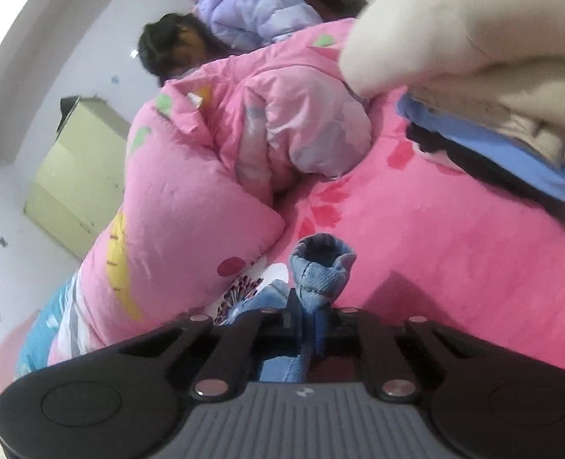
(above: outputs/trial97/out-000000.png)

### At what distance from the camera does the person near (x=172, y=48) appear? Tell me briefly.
About 73.2 centimeters from the camera.

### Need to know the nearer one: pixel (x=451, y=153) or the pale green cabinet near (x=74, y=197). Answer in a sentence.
Pixel (x=451, y=153) is nearer.

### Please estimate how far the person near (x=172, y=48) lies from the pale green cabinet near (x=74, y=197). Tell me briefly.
Estimated: 183.9 centimeters.

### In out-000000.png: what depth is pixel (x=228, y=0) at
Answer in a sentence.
The camera is 66.9 centimeters from pixel (x=228, y=0).

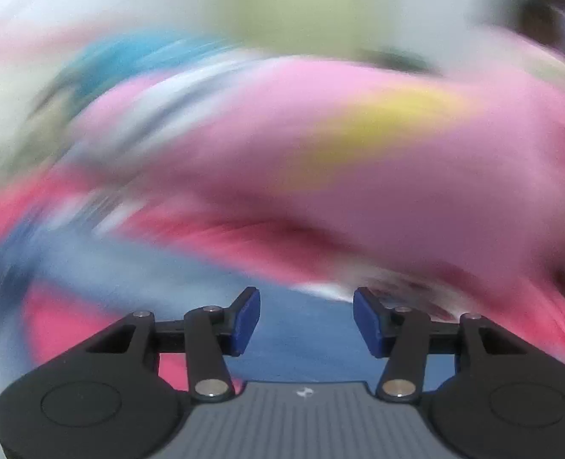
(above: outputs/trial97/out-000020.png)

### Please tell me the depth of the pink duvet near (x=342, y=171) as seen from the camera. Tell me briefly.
Maybe 30.2 centimeters.

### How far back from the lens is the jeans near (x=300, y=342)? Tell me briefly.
About 27.8 centimeters.

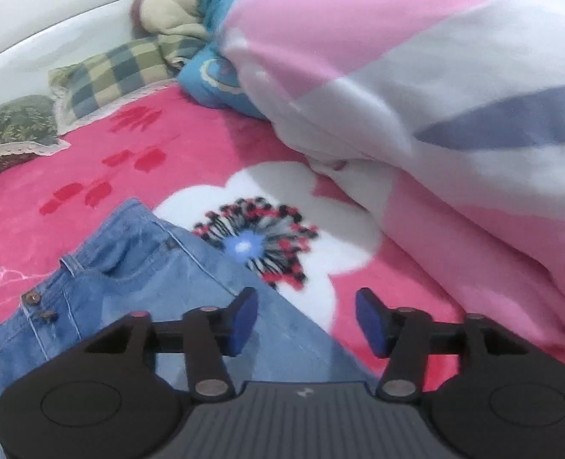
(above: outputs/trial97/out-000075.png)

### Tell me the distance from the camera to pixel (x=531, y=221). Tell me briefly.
Maybe 13.5 centimeters.

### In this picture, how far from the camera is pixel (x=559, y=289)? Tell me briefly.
Close to 14.6 centimeters.

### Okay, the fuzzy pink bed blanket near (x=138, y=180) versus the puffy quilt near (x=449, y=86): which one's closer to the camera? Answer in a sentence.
It's the puffy quilt.

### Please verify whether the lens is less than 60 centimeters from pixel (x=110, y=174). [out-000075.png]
yep

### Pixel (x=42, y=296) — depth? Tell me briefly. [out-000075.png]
Close to 23.1 centimeters.

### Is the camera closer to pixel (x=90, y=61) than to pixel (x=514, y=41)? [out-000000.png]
nope

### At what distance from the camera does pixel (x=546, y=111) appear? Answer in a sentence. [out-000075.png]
I'd say 10.2 centimeters.

